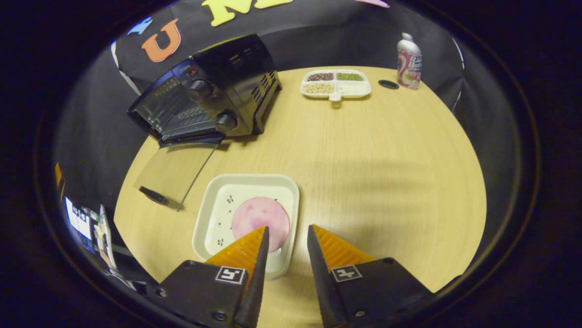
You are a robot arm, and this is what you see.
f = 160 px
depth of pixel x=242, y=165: 23.6cm
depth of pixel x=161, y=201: 17.9cm
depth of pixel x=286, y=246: 14.6cm
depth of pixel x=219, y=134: 25.2cm
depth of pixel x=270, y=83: 28.9cm
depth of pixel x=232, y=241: 16.3cm
